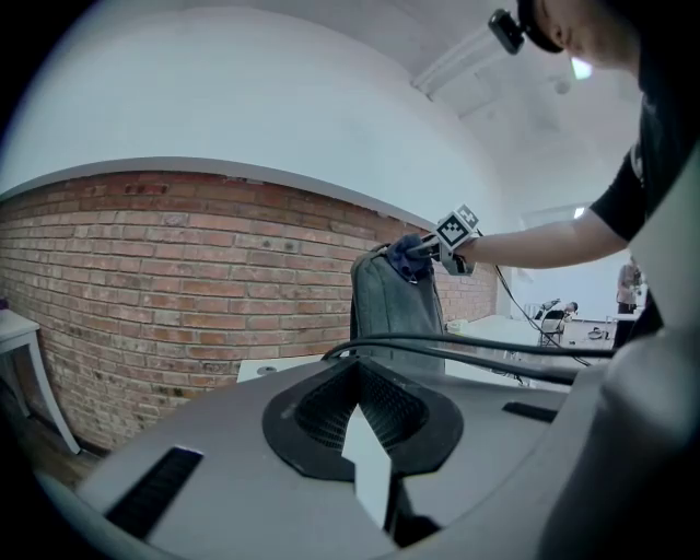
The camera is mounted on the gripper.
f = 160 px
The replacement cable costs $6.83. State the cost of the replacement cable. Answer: $6.83
If you measured straight from the point at pixel (406, 254) to point (248, 282) with a ruler, what would you get? I need it in centimetres. Answer: around 53.3 centimetres
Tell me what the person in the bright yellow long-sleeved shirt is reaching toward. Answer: The person's sleeve is actually short and black, and their arm reaches toward the top of a grey bag.
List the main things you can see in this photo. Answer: There is a grey backpack, a brick wall, white tables, black cables, a person with an outstretched arm, and a gripper with a black-and-white marker cube.
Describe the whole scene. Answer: A person in a dark short-sleeved top stands on the right of a room, using a hand-held device with a patterned cube near the top of a grey backpack. Behind the bag is a brick wall with a white upper section, and a white table stands at the left. The camera's own gripper fills the bottom of the view, with another person and some furniture in the far background.
Can you tell me which is farther away, the backpack at pixel (394, 312) or the point at pixel (406, 254)? Answer: the point at pixel (406, 254)
Along the viewing direction, how far away is point (287, 246)? I need it in centimetres. Answer: around 60.1 centimetres
